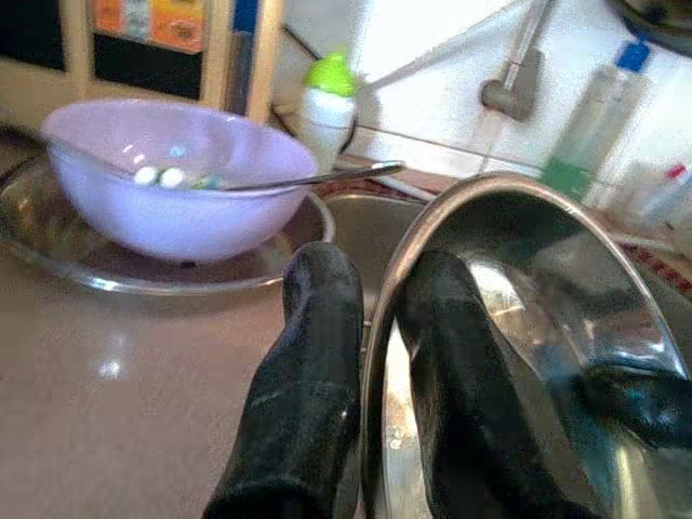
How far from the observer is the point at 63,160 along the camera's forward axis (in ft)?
0.663

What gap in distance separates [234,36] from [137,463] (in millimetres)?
266

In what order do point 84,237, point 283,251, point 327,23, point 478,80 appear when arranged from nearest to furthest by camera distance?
point 84,237 < point 283,251 < point 327,23 < point 478,80

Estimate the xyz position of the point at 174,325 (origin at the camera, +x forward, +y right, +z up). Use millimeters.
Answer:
(215, -86, -33)

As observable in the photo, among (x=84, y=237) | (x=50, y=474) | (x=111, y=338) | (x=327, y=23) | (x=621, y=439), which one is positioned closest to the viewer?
(x=50, y=474)

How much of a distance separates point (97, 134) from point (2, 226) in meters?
0.080

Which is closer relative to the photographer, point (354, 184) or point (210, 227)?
point (210, 227)

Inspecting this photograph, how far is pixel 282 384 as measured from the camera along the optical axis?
0.200 feet

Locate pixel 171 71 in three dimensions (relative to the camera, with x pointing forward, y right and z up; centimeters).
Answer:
(29.9, -12.2, 12.9)

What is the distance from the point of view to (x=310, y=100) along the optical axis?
1.261 feet

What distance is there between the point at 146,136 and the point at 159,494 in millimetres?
217

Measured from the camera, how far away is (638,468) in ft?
0.541

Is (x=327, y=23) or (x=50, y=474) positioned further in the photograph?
(x=327, y=23)

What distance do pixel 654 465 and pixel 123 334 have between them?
227mm

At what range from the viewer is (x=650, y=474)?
0.533 feet

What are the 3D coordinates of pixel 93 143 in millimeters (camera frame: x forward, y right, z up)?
(246, -144, 66)

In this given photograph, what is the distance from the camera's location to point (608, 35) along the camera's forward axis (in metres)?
0.501

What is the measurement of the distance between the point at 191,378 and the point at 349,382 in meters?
0.155

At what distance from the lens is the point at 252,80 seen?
1.032ft

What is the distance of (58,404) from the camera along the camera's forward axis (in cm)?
16.8

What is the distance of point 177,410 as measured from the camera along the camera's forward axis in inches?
7.07

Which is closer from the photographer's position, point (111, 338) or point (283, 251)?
point (111, 338)

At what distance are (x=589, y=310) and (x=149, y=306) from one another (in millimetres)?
206
